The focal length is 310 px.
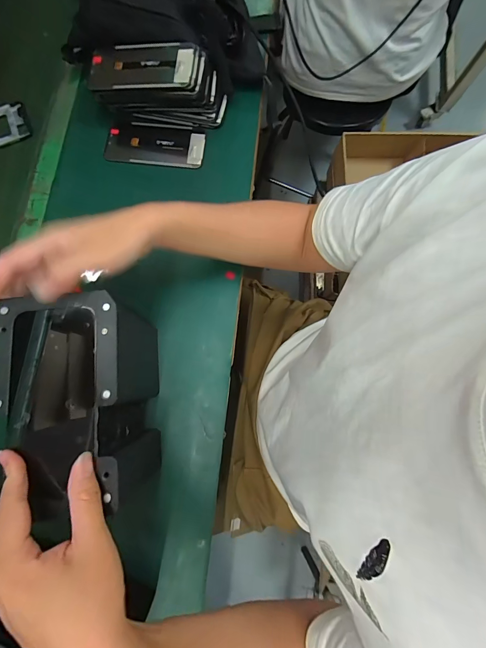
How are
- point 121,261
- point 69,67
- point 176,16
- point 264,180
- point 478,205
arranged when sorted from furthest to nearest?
point 264,180 → point 69,67 → point 176,16 → point 121,261 → point 478,205

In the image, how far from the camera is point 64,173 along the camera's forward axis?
48.7cm

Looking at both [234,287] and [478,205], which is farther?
[234,287]

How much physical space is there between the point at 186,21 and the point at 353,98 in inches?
22.96

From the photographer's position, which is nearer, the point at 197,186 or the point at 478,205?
the point at 478,205

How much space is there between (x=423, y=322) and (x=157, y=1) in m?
0.54

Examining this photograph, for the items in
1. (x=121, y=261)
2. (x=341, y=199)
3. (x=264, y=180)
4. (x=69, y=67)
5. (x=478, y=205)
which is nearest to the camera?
(x=478, y=205)

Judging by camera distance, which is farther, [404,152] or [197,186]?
[404,152]

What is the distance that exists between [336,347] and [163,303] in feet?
0.82

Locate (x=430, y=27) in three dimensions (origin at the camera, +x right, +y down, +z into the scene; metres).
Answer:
(0.413, -0.662, 0.686)

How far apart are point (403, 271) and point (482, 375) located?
0.11m

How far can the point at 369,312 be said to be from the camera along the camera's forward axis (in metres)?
0.27

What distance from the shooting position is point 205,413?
1.343 feet

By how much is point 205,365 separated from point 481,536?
320mm

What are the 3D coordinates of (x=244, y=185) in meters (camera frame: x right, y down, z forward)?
(0.000, -0.279, 0.613)

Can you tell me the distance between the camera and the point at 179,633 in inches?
9.70

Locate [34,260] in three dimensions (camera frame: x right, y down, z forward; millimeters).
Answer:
(-187, -58, 268)

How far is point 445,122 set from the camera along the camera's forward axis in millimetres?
1759

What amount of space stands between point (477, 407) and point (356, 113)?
3.172 ft

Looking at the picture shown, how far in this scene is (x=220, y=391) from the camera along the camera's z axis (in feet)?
1.38

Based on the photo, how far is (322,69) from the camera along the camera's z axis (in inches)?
30.12

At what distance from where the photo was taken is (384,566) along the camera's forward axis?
20.1 cm

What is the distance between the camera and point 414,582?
0.19 metres
